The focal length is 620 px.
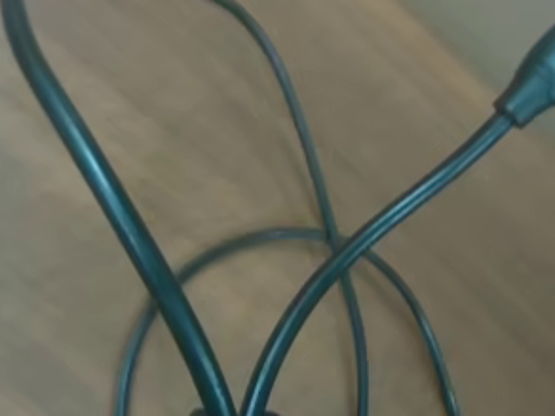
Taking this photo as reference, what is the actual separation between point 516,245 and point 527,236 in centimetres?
1.1

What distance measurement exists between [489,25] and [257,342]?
19.1 centimetres

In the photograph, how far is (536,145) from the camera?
309 millimetres

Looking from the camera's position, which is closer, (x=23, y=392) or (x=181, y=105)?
(x=23, y=392)

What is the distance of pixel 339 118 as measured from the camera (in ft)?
0.819

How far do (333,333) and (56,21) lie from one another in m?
0.141

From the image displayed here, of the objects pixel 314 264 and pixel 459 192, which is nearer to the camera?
pixel 314 264

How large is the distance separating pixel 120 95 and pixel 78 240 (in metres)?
0.053

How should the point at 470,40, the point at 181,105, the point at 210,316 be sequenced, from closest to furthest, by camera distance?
the point at 210,316, the point at 181,105, the point at 470,40

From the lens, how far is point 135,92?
0.207 meters

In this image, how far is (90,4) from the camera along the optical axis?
0.210m

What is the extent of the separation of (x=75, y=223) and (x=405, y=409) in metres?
0.129

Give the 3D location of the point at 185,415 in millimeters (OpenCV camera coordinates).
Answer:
(-27, 61, 178)

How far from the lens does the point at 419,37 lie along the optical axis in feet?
0.959

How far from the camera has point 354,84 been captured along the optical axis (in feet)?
0.856

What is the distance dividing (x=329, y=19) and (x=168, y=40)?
3.14 inches

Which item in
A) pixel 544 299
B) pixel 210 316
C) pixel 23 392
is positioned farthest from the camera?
pixel 544 299

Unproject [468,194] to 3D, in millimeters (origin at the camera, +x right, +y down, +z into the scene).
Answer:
(82, -6, 272)

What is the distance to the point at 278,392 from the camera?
195 mm

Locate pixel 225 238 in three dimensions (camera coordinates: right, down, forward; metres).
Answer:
(-0.018, 0.010, 0.205)

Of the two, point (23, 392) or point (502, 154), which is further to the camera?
point (502, 154)

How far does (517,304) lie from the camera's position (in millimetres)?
264

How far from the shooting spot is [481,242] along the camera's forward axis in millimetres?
266
